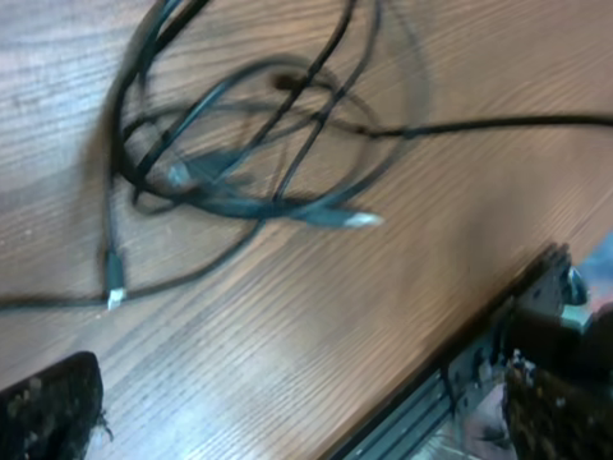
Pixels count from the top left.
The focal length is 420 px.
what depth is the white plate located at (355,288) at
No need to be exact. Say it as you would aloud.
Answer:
No white plate visible
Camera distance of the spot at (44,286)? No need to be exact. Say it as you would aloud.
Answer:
Twenty-four centimetres
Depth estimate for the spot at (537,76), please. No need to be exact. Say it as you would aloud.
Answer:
Forty-eight centimetres
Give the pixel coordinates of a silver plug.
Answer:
(355,220)
